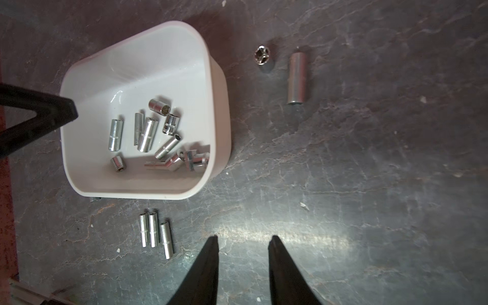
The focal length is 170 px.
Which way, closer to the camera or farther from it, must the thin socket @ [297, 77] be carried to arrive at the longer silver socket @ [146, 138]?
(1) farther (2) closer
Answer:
1
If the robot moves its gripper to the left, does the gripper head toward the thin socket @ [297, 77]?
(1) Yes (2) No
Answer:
2
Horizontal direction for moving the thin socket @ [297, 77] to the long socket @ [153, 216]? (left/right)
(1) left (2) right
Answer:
1
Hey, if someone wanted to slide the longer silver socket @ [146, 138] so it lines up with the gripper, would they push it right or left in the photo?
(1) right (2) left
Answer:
1
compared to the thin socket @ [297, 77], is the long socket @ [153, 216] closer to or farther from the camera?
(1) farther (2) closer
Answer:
1
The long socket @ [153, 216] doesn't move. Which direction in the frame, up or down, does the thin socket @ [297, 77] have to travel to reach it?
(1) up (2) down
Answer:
2
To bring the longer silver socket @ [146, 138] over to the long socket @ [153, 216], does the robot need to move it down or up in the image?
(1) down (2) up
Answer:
1
